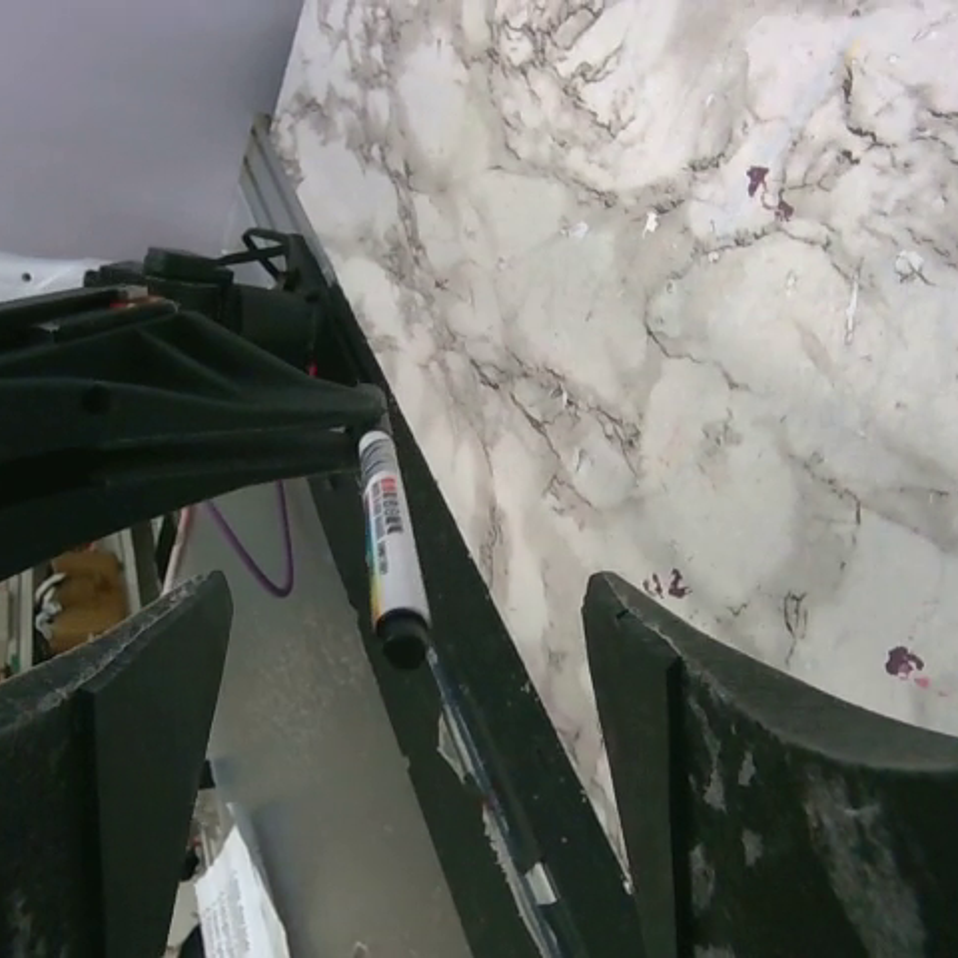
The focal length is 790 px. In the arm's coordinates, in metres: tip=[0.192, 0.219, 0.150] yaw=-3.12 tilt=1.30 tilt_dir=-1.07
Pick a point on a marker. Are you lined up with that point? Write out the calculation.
Marker: at (400, 603)
Where the gripper would land, going straight down: (404, 587)
Error right in the picture ≈ 0.000 m
Error up in the picture ≈ -0.003 m
Picture right, in the arm's axes = (cos(yaw), sin(yaw)) = (cos(-3.12), sin(-3.12)) = (-1.000, -0.022)
Picture up, in the arm's axes = (-sin(yaw), cos(yaw)) = (0.022, -1.000)
Move = error right × picture right + error up × picture up = 0.000 × (-1.000, -0.022) + (-0.003) × (0.022, -1.000) = (0.000, 0.003) m
New position = tip + move = (0.192, 0.219) + (0.000, 0.003) = (0.192, 0.222) m
Length of the move = √(0.000² + 0.003²) = 0.003 m
Lined up (within 0.02 m)? 0.003 < 0.02, so yes
